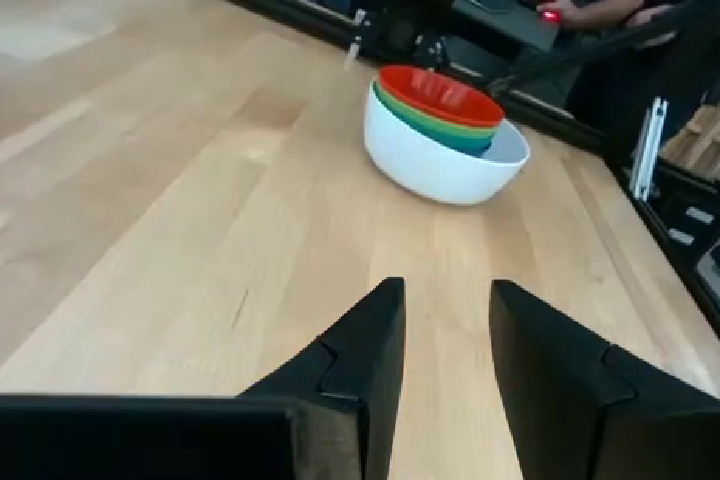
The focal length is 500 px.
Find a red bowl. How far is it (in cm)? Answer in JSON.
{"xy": [431, 92], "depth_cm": 47.7}
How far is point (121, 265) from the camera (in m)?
0.26
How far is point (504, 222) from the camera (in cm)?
46.9
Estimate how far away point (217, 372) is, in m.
0.23
